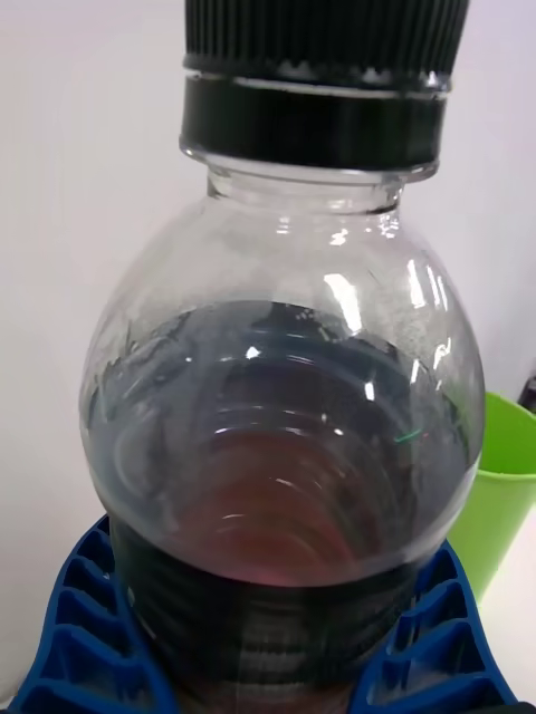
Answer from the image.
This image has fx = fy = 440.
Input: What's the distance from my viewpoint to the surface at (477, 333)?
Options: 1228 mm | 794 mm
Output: 794 mm
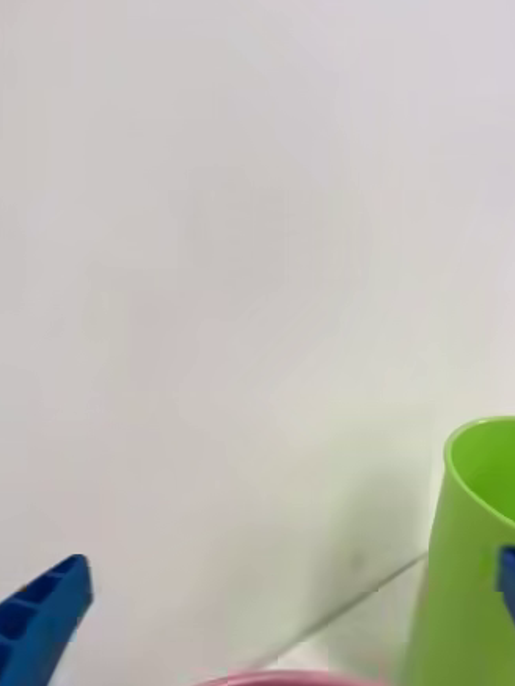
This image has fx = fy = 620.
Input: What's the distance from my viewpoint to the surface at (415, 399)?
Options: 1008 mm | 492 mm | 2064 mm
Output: 492 mm
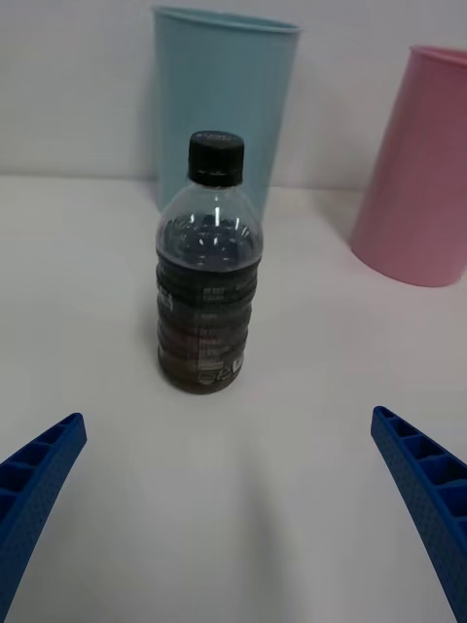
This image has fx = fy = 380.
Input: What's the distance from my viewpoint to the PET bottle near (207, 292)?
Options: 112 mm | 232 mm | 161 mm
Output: 232 mm
